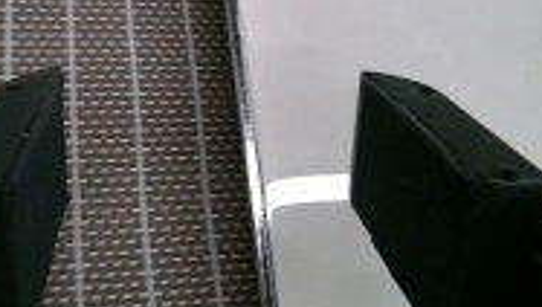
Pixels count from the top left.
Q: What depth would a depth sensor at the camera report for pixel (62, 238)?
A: ~0.113 m
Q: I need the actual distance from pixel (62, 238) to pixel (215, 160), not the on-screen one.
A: ~0.034 m
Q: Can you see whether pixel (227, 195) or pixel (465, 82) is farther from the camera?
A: Pixel (465, 82)
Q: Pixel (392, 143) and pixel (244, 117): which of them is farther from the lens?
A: Pixel (244, 117)
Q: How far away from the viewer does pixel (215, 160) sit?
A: ~0.128 m
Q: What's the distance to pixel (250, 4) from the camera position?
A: ~0.140 m
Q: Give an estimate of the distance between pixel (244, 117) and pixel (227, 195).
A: ~0.021 m
